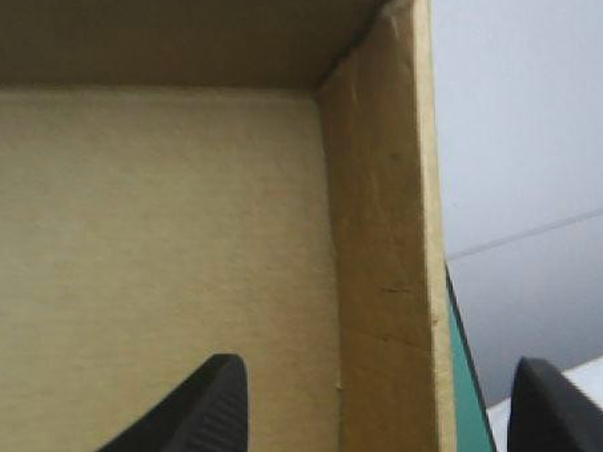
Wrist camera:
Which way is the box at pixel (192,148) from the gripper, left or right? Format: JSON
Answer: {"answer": "left"}
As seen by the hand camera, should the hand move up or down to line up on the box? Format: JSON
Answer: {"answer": "up"}
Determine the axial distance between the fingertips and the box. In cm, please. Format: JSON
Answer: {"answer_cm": 12.0}
